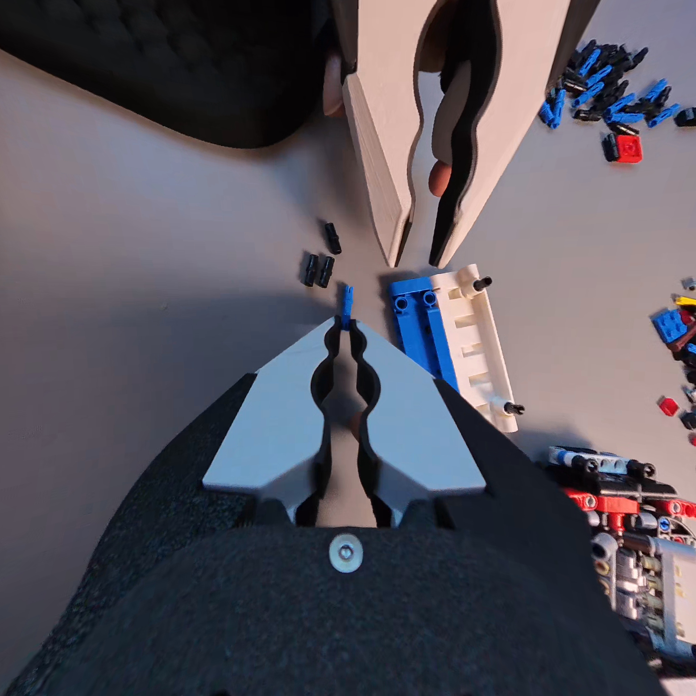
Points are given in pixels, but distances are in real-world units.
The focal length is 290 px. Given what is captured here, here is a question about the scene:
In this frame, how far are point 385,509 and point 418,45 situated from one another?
0.18m

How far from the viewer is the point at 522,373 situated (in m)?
0.17

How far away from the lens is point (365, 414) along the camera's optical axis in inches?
3.28

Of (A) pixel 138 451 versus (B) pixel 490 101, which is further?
(A) pixel 138 451

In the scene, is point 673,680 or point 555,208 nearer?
point 673,680

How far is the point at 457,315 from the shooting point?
0.16 m

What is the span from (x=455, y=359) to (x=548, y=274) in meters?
0.08

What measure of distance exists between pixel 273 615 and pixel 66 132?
0.715 feet

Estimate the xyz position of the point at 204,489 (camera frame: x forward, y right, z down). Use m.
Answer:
(0.063, -0.031, 0.031)

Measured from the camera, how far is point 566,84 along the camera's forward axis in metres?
0.19

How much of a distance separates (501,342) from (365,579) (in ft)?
0.51

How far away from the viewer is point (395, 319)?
0.525 ft

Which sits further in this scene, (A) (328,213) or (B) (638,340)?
(B) (638,340)

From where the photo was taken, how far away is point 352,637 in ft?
0.13

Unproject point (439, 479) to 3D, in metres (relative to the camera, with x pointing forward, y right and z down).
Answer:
(0.065, 0.020, 0.029)

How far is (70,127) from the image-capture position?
0.473ft

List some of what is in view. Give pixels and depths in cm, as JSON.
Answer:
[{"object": "small blue pin", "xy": [347, 299], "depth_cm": 15.1}, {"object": "red brick", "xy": [627, 146], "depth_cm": 18.8}]

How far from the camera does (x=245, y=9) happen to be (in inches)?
5.63
